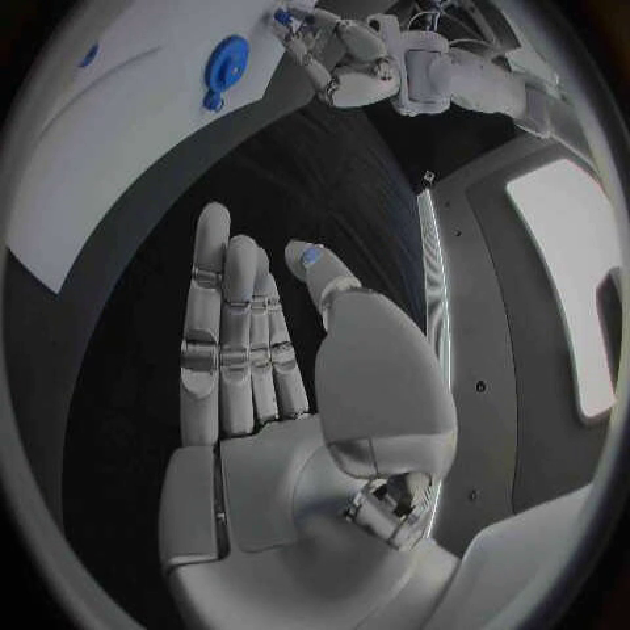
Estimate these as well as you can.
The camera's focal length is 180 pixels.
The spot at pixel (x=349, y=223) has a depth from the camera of 1.07 m.
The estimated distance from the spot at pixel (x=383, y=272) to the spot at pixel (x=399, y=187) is 1.45 m.
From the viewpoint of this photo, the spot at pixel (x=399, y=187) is 1.93 m away.
